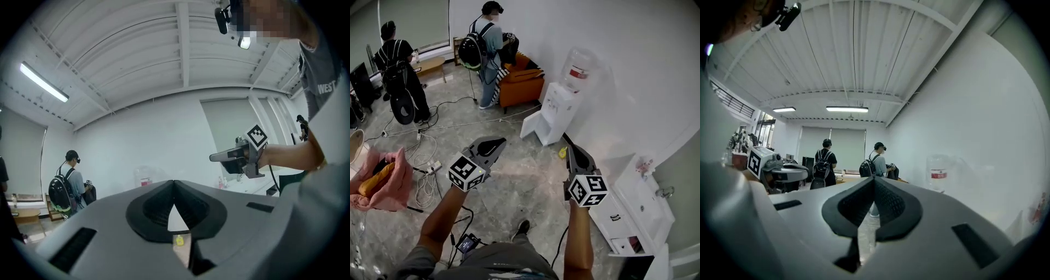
**Question:** How far does the bottle seen at (937, 172) lie from the point of view of this shot? Give it in m.
**Answer:** 0.72

**Question:** Estimate how far from the lens the point at (933, 158) is. Give it in m.
**Answer:** 0.80

**Question:** Is the point at (798, 150) less than 7m from the camera? Answer yes or no.
**Answer:** yes

**Question:** Which object, the point at (826, 131) or the point at (931, 163), has more distance to the camera?
**Answer:** point at (826, 131)

**Question:** Which is the far one, the point at (905, 111) or the point at (918, 134)?
**Answer:** point at (905, 111)

